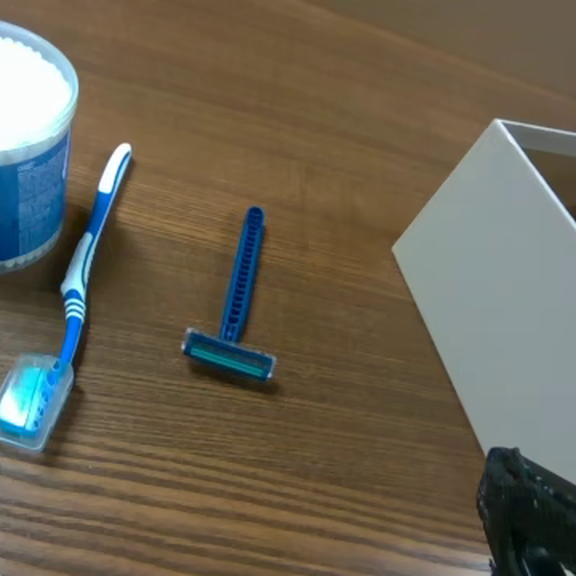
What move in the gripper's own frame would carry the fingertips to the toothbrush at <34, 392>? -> Left: 0.076 meters / down: 0.051 meters / forward: 0.091 meters
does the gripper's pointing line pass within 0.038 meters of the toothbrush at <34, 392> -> No
